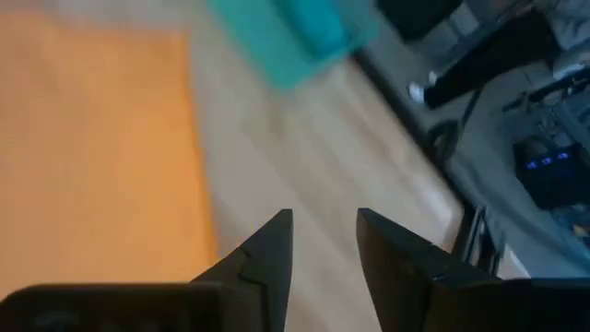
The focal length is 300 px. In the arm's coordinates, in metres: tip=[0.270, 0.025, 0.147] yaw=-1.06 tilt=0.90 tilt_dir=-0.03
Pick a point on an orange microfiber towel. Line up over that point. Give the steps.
Orange microfiber towel: at (105, 210)
Where the gripper would land: (194, 254)
Offset right in the image: about -0.067 m
Offset up in the image: about 0.027 m
Image right, in the arm's axes = (cos(yaw), sin(yaw)) = (cos(-1.06), sin(-1.06)) = (0.489, -0.872)
Image up, in the arm's axes = (-sin(yaw), cos(yaw)) = (0.872, 0.489)
Move = offset right * image right + offset up * image up = -0.067 * (0.489, -0.872) + 0.027 * (0.872, 0.489) = (-0.009, 0.072) m
New position = tip + move = (0.270, 0.025) + (-0.009, 0.072) = (0.261, 0.097) m
Length of the move = sqrt((-0.009)^2 + 0.072^2) = 0.073 m
Lined up to begin with (within 0.02 m)? 0.073 >= 0.02, so no
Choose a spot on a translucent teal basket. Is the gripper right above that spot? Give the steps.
Translucent teal basket: at (263, 23)
Where the gripper would land: (194, 254)
Offset right in the image: about 0.053 m
Offset up in the image: about 0.288 m
Image right, in the arm's axes = (cos(yaw), sin(yaw)) = (cos(-1.06), sin(-1.06)) = (0.489, -0.872)
Image up, in the arm's axes = (-sin(yaw), cos(yaw)) = (0.872, 0.489)
Move = offset right * image right + offset up * image up = 0.053 * (0.489, -0.872) + 0.288 * (0.872, 0.489) = (0.277, 0.095) m
New position = tip + move = (0.270, 0.025) + (0.277, 0.095) = (0.547, 0.120) m
Length of the move = sqrt(0.277^2 + 0.095^2) = 0.293 m
Lined up (within 0.02 m)? 0.293 >= 0.02, so no
